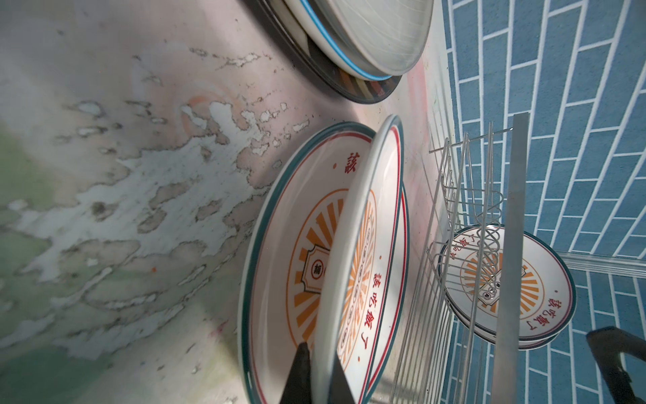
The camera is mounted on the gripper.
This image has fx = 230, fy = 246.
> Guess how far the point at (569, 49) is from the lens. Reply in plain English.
The camera sees the point at (569, 49) at a depth of 0.371 m.
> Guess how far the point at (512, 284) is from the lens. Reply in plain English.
The camera sees the point at (512, 284) at a depth of 0.199 m.
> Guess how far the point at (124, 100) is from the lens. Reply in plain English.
The camera sees the point at (124, 100) at a depth of 0.077 m.
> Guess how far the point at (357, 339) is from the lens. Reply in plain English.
The camera sees the point at (357, 339) at a depth of 0.160 m.
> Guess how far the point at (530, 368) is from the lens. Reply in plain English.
The camera sees the point at (530, 368) at a depth of 0.595 m.
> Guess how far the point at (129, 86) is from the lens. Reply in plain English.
The camera sees the point at (129, 86) at a depth of 0.078 m.
